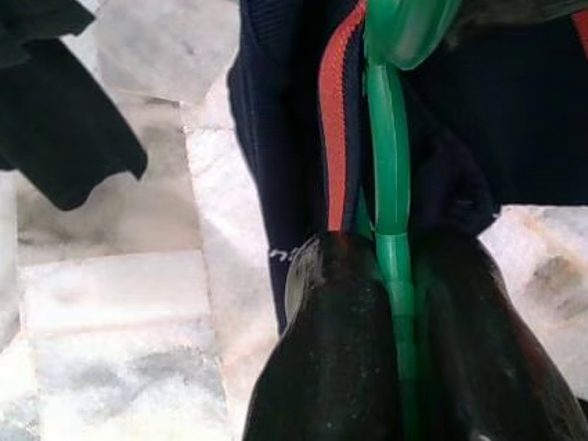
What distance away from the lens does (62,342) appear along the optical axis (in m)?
0.881

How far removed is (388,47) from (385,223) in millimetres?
26

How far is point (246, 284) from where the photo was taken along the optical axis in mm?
868

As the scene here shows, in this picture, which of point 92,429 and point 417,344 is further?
point 92,429

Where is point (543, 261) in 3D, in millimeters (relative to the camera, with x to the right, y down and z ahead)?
(375, 63, 808)

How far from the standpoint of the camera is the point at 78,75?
0.682 meters

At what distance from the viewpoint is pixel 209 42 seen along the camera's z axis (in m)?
1.038

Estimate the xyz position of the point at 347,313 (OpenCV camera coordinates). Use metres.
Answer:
(0.007, 0.011, 0.068)

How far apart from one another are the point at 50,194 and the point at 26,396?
30.5 cm

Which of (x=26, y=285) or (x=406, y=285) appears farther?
(x=26, y=285)

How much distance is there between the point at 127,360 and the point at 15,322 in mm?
195

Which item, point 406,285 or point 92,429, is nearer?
point 406,285

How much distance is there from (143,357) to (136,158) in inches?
11.63

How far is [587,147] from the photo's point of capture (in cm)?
11.0

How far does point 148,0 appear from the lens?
3.592 ft

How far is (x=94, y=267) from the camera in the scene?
918 millimetres

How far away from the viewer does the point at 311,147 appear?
0.117 meters
